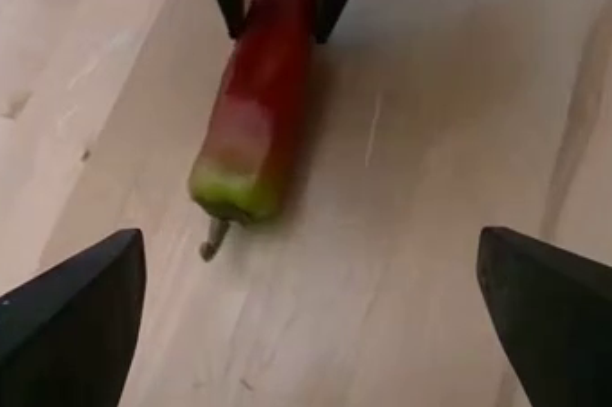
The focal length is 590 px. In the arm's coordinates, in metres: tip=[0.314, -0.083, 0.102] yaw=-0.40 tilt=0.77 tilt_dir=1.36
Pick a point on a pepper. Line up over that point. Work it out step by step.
Pepper: pixel (243, 164)
Spot straight below the gripper: (341, 334)
Offset right in the image ≈ -0.029 m
Offset up in the image ≈ 0.056 m
Image right, in the arm's axes = (cos(yaw), sin(yaw)) = (cos(-0.40), sin(-0.40)) = (0.921, -0.389)
Image up, in the arm's axes = (-sin(yaw), cos(yaw)) = (0.389, 0.921)
Move = offset right × image right + offset up × image up = -0.029 × (0.921, -0.389) + 0.056 × (0.389, 0.921) = (-0.005, 0.063) m
Goal = tip + move = (0.314, -0.083) + (-0.005, 0.063) = (0.309, -0.020) m
Distance to move = √((-0.005)² + 0.063²) = 0.063 m
Lined up before moving (within 0.02 m)? 0.063 ≥ 0.02, so no
